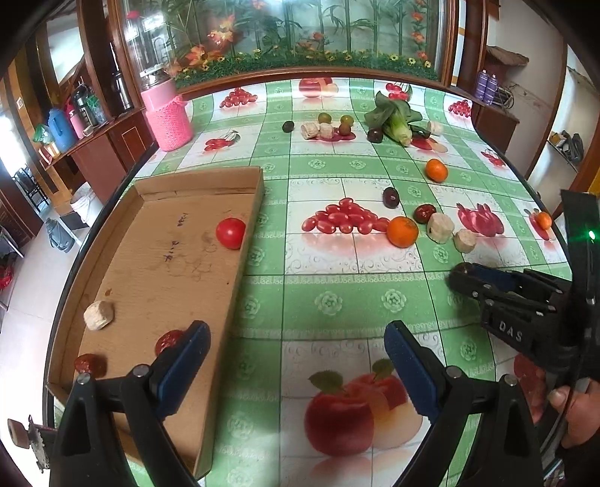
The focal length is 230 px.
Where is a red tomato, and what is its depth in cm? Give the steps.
Location: (230, 230)
Edges: (225, 247), (233, 217)
Size in the image = √((233 − 225)² + (247 − 217)²) = 31 px
Physical size ≈ 2.8 cm
Distance = focal length × physical size / size in the image = 230 × 2.8 / 31 = 20.8 cm
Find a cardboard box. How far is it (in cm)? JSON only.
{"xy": [157, 259], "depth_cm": 22.1}
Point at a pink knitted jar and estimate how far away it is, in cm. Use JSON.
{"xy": [169, 124], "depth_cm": 33.2}
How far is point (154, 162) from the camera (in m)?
0.36
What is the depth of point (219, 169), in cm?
24.7
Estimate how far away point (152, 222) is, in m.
0.26
